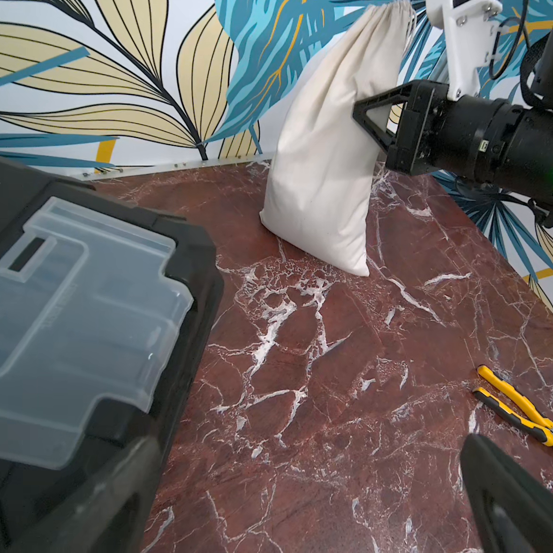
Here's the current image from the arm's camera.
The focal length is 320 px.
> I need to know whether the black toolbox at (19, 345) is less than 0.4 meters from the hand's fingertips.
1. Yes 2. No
1.
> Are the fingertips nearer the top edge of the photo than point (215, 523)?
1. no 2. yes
2.
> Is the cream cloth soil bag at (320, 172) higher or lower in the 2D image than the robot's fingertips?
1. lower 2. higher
2.
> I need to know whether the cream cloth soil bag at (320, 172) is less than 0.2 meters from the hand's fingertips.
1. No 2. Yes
1.
